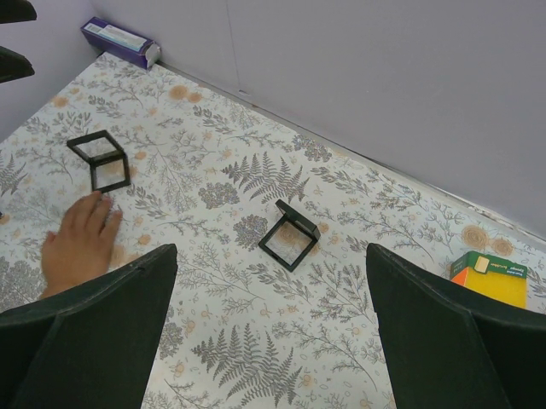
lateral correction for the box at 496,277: right
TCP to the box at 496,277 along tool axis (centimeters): 12.3
